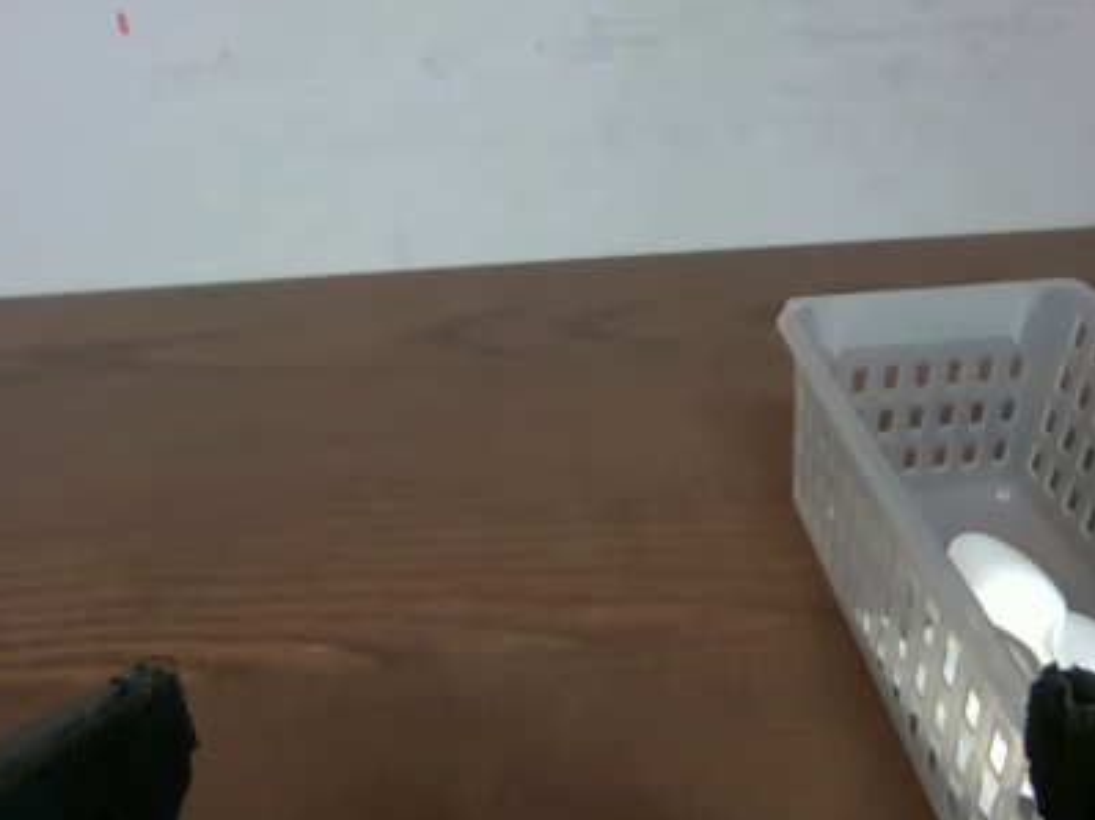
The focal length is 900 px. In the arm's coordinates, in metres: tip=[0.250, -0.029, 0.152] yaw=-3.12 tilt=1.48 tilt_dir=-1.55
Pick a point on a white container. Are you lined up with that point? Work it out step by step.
White container: pixel (1005, 416)
Where the gripper would land, going straight down: below the image
Gap right in the image ≈ 0.171 m
Gap up in the image ≈ 0.259 m
Image right, in the arm's axes = (cos(yaw), sin(yaw)) = (cos(-3.12), sin(-3.12)) = (-1.000, -0.022)
Image up, in the arm's axes = (-sin(yaw), cos(yaw)) = (0.022, -1.000)
Move = gap right · image right + gap up · image up = 0.171 · (-1.000, -0.022) + 0.259 · (0.022, -1.000) = (-0.165, -0.263) m
Goal = tip + move = (0.250, -0.029) + (-0.165, -0.263) = (0.085, -0.292) m
Length of the move = √((-0.165)² + (-0.263)²) = 0.310 m
Lined up (within 0.02 m)? 0.310 ≥ 0.02, so no
